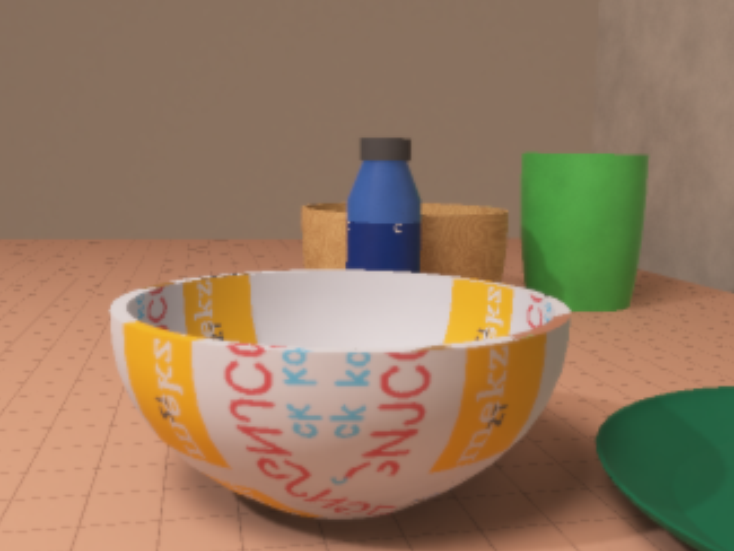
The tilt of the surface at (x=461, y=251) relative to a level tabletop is 87 degrees.
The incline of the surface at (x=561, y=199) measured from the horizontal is 89 degrees.
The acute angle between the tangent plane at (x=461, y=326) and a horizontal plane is 74 degrees.
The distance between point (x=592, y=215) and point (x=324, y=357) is 42 centimetres.
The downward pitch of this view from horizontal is 8 degrees.
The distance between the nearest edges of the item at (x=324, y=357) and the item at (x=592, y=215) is 28 centimetres.
